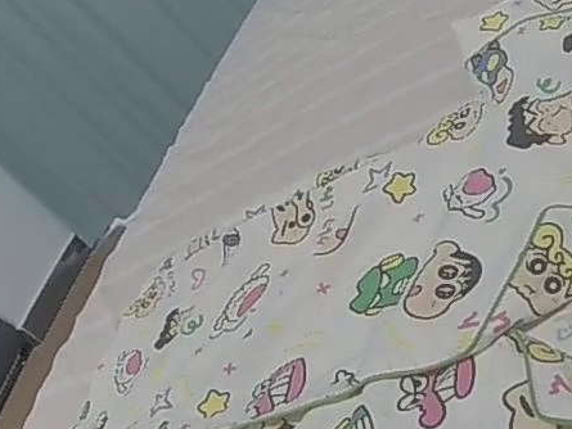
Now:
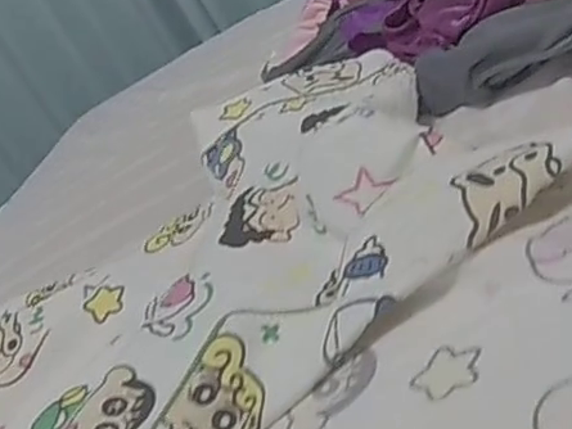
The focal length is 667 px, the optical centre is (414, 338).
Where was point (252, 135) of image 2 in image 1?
[516, 48]
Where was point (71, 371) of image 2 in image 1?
[383, 242]
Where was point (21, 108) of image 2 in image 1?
out of view
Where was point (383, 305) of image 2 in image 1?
out of view
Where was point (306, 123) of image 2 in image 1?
[567, 43]
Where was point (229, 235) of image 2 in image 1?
[514, 137]
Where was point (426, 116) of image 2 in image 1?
out of view
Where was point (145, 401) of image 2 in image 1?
[474, 268]
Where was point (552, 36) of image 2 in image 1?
out of view
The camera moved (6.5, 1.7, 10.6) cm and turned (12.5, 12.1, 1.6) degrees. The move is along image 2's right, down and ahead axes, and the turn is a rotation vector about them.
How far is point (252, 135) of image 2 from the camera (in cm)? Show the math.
Match in image 1: (516, 48)
Lens distortion: too large to triangulate
Depth by eye: about 38.1 cm
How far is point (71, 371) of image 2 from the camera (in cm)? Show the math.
Match in image 1: (383, 242)
Lens distortion: too large to triangulate
Depth by eye: about 32.1 cm
